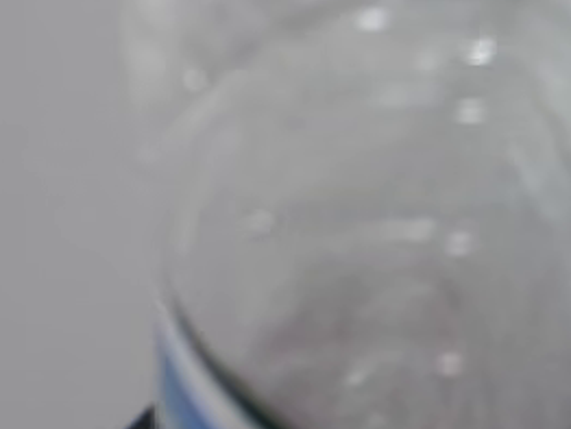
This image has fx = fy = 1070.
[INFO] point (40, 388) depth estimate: 0.36 m
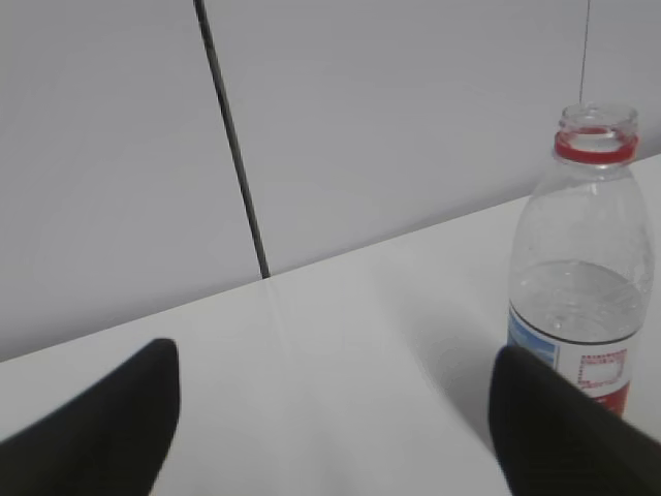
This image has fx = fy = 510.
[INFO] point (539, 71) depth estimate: 0.56 m
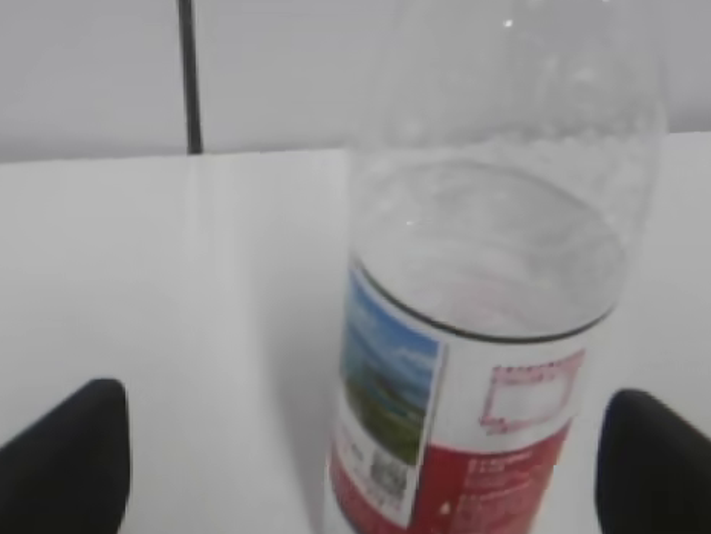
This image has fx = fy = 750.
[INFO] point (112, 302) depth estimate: 0.33 m
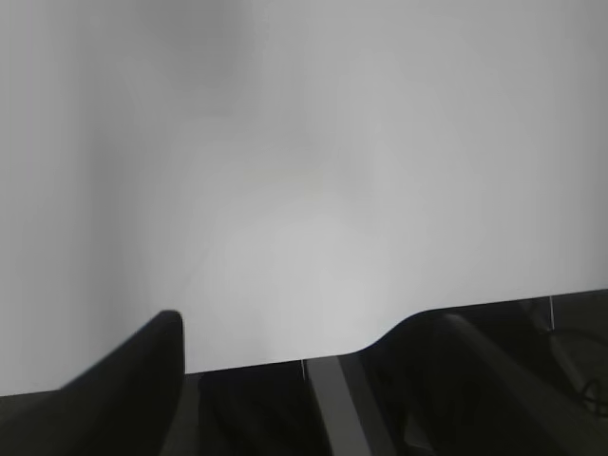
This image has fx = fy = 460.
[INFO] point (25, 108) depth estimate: 0.33 m
